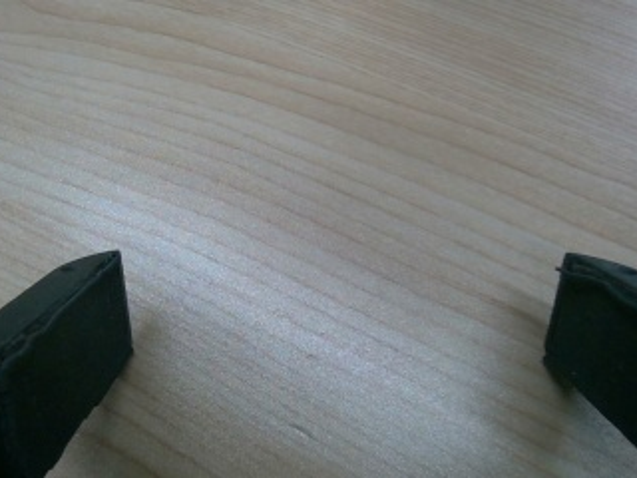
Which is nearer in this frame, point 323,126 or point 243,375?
point 243,375

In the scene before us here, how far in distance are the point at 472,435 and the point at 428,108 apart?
89mm

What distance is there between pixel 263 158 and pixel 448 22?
0.081m

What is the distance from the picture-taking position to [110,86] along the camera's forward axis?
0.131 meters

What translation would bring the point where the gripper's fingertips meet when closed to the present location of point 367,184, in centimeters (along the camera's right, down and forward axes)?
(1.0, -2.1, 0.6)

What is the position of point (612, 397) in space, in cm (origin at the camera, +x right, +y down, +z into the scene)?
(4.8, 2.6, 7.3)

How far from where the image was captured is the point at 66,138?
123mm

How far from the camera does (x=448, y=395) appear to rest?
0.317 ft

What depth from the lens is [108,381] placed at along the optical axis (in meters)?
0.079

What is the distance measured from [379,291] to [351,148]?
0.141 feet

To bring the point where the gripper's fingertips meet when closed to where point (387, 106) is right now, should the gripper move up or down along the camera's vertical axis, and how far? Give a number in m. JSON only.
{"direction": "up", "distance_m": 0.046}

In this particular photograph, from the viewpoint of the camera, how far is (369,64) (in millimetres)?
137

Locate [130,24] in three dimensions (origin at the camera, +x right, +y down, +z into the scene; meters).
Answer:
(-0.064, -0.072, 0.143)

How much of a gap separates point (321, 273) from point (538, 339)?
5.3 cm

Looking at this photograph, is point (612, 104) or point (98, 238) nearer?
point (98, 238)

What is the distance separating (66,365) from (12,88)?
0.109 meters

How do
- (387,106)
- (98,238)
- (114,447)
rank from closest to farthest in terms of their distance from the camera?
(114,447) < (98,238) < (387,106)

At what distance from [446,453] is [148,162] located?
10.4 cm

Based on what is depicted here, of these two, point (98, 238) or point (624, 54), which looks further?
point (624, 54)

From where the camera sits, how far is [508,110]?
13.1cm

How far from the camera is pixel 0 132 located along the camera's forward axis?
12.3 cm

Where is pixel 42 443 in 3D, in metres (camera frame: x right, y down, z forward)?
(-0.041, 0.030, 0.061)

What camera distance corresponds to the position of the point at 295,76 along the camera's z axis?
135 mm

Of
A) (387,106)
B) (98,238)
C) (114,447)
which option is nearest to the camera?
(114,447)

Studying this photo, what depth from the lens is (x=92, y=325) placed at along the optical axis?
0.235 ft

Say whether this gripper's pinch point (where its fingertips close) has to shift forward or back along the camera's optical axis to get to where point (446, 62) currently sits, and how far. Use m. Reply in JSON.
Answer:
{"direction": "forward", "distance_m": 0.026}

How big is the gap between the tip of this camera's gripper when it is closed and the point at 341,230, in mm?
9
